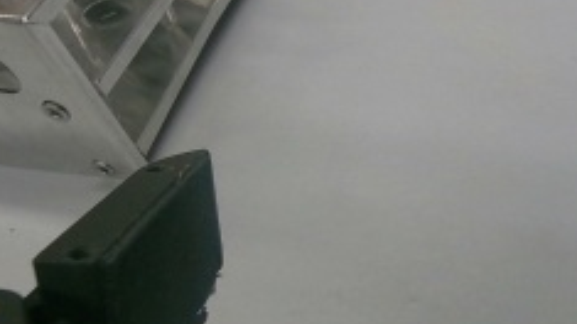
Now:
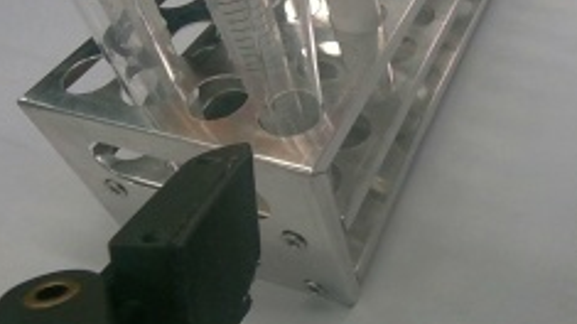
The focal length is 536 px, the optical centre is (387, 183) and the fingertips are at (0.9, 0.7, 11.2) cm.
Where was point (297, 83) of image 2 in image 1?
out of view
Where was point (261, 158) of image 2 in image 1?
out of view
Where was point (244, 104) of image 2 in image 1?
out of view
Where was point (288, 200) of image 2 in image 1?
[24, 60]
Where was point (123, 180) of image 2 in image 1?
out of view
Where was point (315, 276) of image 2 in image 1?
[96, 152]
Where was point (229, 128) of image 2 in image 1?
out of view
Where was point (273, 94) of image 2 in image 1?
out of view
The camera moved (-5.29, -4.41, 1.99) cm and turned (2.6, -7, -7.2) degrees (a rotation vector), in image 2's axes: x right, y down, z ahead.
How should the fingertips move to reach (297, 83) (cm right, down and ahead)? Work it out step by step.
Match in image 1: out of view, so can't triangulate
Depth ≈ 15.3 cm
Right of the camera = (x - centre x) * depth / focal length = (297 - 387) * 15.3 / 536 = -2.6 cm
Down from the camera = (y - centre y) * depth / focal length = (83 - 183) * 15.3 / 536 = -2.9 cm
From the fingertips = (right, down, depth) - fingertips = (-2.6, -2.9, 15.3) - (0.9, 0.7, 11.2) = (-3.5, -3.6, 4.1) cm
Would the fingertips close on that exact spot? no
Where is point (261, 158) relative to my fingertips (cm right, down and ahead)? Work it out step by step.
Match in image 1: out of view, so can't triangulate
Depth ≈ 13.6 cm
Right of the camera = (x - centre x) * depth / focal length = (261 - 387) * 13.6 / 536 = -3.2 cm
Down from the camera = (y - centre y) * depth / focal length = (158 - 183) * 13.6 / 536 = -0.6 cm
From the fingertips = (right, down, depth) - fingertips = (-3.2, -0.6, 13.6) - (0.9, 0.7, 11.2) = (-4.1, -1.3, 2.4) cm
Would the fingertips close on that exact spot? no
